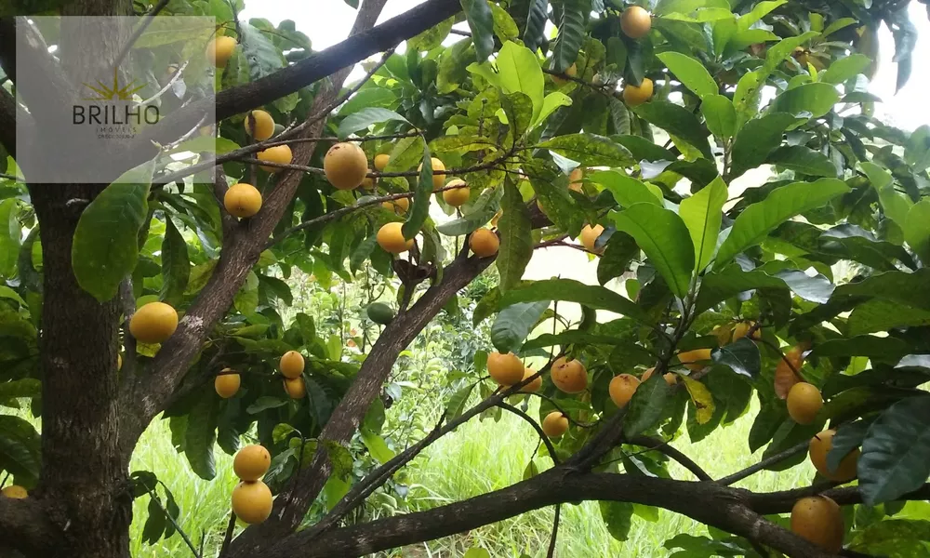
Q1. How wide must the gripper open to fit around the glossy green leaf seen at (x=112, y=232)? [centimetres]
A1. 5.9 cm

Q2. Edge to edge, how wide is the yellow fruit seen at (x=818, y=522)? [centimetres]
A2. 6.5 cm

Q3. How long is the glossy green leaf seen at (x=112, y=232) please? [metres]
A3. 0.133 m

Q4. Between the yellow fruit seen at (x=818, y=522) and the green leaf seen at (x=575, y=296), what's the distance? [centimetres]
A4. 33.6 cm

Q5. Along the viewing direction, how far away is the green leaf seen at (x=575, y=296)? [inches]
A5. 35.3 in

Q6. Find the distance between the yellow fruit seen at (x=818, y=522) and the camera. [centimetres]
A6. 82.2 cm

